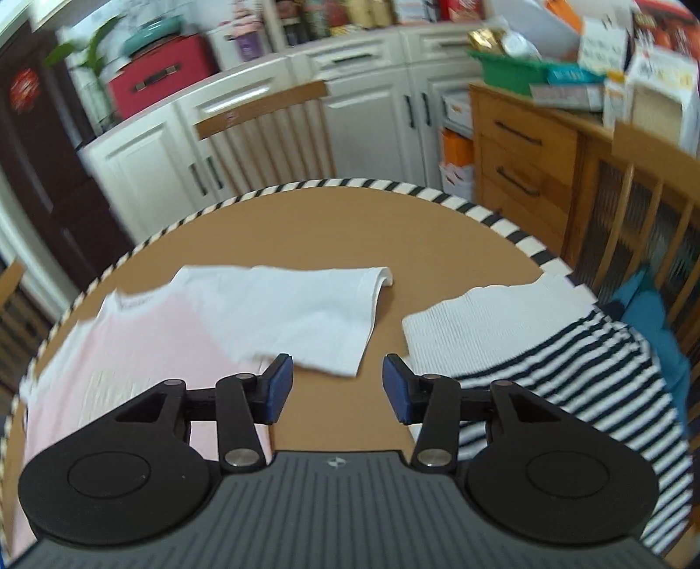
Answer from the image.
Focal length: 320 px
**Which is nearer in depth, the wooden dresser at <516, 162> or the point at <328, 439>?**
the point at <328, 439>

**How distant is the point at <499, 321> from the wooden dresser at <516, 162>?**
68 cm

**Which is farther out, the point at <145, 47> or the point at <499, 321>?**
the point at <145, 47>

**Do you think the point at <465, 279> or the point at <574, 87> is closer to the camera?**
the point at <465, 279>

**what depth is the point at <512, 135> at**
70 cm

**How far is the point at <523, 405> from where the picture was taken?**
8 cm

